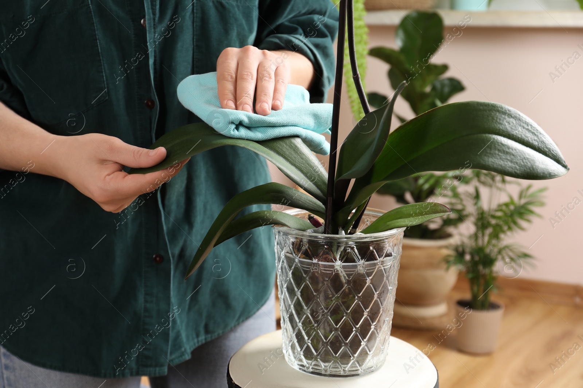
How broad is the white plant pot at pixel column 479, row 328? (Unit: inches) 4.9 inches
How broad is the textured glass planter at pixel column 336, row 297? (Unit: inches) 4.6 inches
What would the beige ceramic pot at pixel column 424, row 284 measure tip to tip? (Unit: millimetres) 228 millimetres
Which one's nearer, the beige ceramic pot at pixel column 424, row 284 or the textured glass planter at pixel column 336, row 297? the textured glass planter
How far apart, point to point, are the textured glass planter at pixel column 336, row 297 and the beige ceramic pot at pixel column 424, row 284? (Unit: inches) 44.9 inches
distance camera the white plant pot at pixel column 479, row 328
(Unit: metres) 1.724 metres
